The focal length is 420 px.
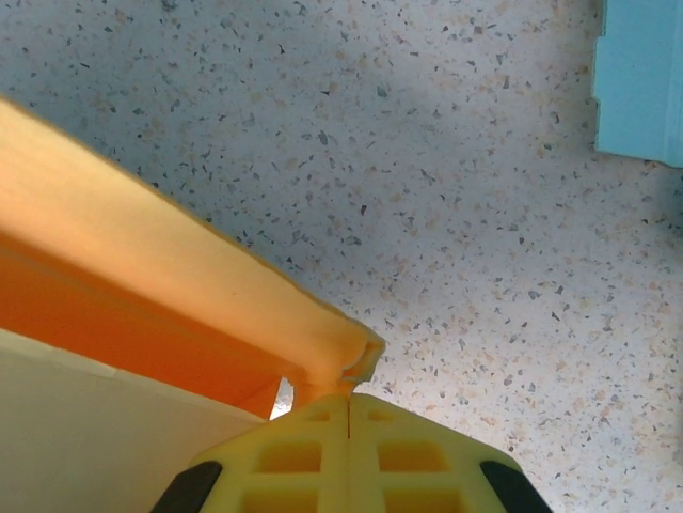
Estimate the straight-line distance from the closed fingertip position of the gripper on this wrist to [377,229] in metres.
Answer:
0.08

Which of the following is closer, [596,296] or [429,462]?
[429,462]

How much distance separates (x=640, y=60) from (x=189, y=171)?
0.16 meters

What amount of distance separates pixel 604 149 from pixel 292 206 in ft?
0.35

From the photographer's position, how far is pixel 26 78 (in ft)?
0.48

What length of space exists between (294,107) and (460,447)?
0.407ft

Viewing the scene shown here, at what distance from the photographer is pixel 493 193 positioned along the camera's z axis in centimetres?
15.3

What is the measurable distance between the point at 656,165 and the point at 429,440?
146 mm

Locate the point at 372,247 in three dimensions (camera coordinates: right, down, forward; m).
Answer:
(0.011, -0.005, 0.154)

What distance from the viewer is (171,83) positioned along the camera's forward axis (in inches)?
5.85

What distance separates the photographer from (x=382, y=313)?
157 mm

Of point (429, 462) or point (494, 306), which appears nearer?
point (429, 462)

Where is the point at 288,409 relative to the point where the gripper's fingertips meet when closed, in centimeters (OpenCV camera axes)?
(-2.2, 2.2, 6.5)

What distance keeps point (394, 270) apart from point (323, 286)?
2.7 cm

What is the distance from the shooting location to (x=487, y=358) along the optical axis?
159 mm

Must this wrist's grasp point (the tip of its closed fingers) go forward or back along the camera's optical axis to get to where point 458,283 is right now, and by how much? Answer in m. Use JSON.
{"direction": "forward", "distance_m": 0.063}

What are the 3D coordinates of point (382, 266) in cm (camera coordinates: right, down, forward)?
(1.5, 0.2, 15.5)

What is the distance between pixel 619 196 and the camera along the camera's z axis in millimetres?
153

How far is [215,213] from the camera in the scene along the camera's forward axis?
153mm

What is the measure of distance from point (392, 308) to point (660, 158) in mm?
110

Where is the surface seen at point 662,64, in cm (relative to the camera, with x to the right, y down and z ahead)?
(11.0, -6.8, 14.3)

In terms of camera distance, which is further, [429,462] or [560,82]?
[560,82]

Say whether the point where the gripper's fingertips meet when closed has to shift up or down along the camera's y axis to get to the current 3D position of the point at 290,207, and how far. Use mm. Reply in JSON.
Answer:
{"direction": "up", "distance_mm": 54}

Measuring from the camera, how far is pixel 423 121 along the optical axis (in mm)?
151

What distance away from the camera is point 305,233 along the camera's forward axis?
6.05 inches
